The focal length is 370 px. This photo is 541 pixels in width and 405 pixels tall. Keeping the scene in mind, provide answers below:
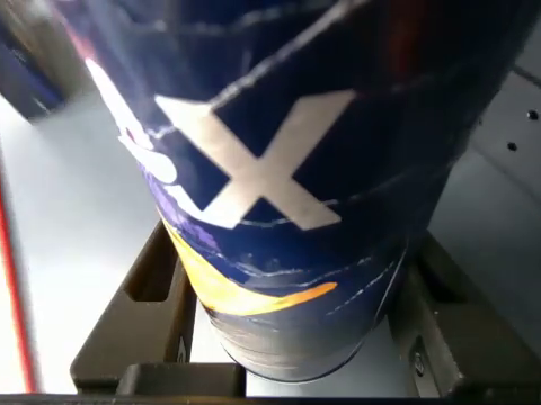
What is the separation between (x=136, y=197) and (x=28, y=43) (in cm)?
15.6

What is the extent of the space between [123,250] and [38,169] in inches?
4.46

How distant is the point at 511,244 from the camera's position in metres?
0.211

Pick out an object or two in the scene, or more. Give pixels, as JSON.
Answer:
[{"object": "blue chips can", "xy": [285, 168]}]

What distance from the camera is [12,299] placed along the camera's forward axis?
9.23 inches

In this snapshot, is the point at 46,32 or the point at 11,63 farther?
the point at 46,32

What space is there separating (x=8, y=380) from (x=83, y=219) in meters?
0.105

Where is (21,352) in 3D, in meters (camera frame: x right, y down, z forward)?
(-0.148, 0.090, 0.217)

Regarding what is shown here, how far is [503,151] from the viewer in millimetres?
218

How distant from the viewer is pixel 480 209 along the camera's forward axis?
0.733 ft

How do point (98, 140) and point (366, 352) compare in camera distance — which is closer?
point (366, 352)

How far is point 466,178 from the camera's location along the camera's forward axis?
234mm

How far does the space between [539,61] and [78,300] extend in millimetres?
279

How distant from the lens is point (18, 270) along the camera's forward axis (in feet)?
0.797

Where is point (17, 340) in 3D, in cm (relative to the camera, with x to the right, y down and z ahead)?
(-15.4, 8.4, 22.1)

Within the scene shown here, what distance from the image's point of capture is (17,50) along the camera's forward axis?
262mm

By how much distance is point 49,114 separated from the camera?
1.019 ft

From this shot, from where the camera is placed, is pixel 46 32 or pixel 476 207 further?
pixel 46 32
